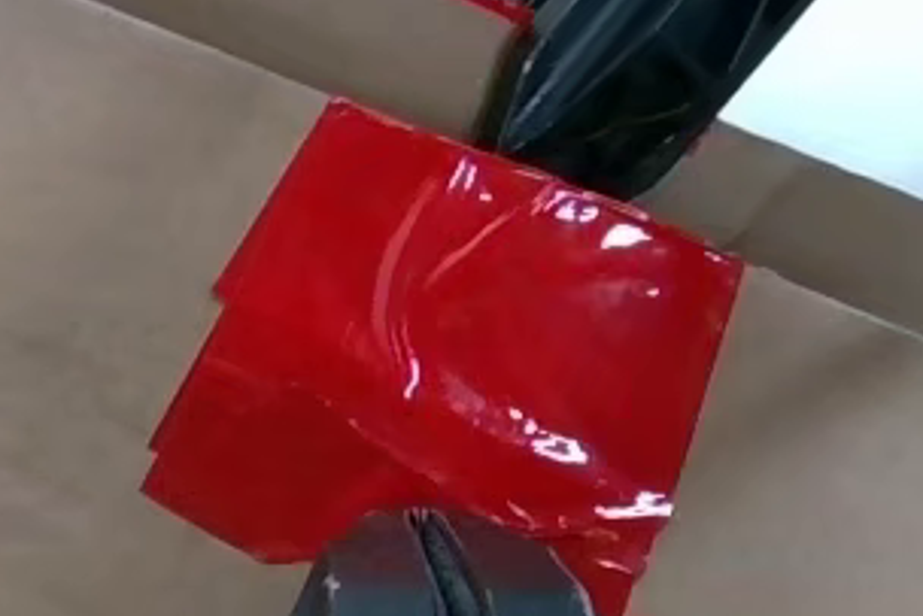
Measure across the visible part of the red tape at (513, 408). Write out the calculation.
True size ≈ 4.7 cm
Edges: (217, 297), (681, 471)
Size in pixels = √((681 - 217)² + (471 - 297)²) = 496 px
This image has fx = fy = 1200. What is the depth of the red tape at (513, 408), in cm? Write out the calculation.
Distance = focal length · true size / size in pixels = 1200 · 4.7 / 496 = 11.4 cm
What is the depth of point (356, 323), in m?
0.115
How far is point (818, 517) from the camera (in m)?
0.114
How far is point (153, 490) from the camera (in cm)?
10.4
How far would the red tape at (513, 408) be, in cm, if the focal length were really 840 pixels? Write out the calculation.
Distance = focal length · true size / size in pixels = 840 · 4.7 / 496 = 8.0 cm
